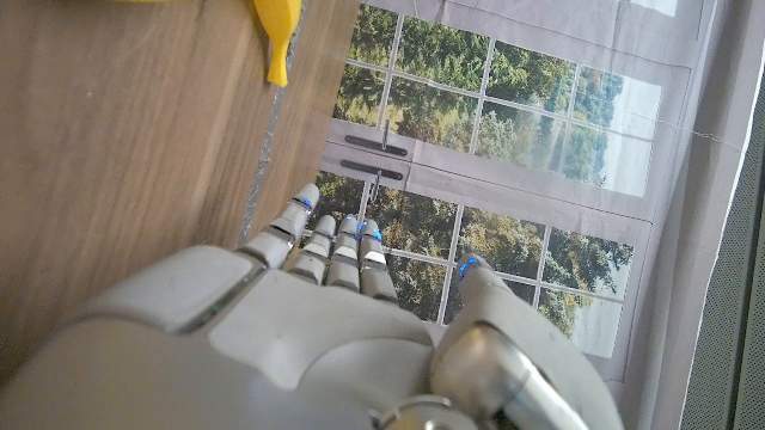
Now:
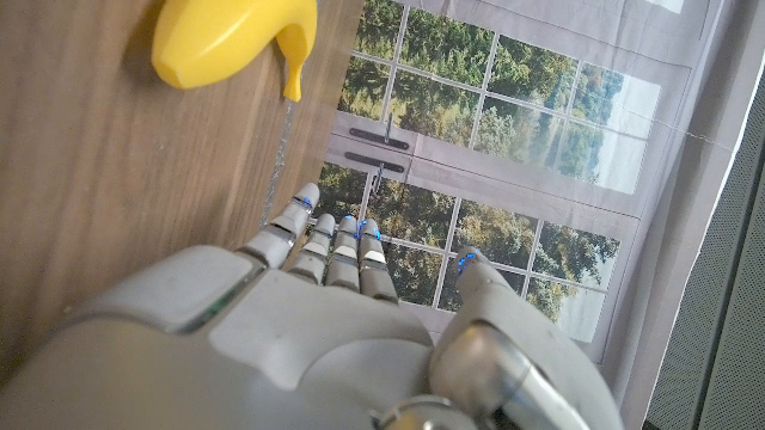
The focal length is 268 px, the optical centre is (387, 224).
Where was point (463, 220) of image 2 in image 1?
[466, 228]
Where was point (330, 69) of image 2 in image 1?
[322, 74]
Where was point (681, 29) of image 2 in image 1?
[677, 31]
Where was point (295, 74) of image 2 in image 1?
[280, 54]
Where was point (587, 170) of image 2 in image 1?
[593, 173]
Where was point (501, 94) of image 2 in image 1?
[500, 99]
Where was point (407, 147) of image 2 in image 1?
[405, 154]
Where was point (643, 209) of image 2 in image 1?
[655, 212]
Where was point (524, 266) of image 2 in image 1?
[533, 276]
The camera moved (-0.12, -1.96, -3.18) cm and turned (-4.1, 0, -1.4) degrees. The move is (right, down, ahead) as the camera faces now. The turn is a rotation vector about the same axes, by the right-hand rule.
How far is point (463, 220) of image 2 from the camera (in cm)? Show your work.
Match in image 1: (466, 228)
Lens distortion: small
With the camera's turn undone = (466, 228) rotated by (4.1, 0, 1.4) degrees = (466, 211)
Parallax in y = 211 − 220 = -9 px, too small to triangulate
Depth ≈ 58.1 cm
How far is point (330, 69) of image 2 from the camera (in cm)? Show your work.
Match in image 1: (322, 74)
Lens distortion: small, but non-square pixels can throw off triangulation
Depth ≈ 40.4 cm
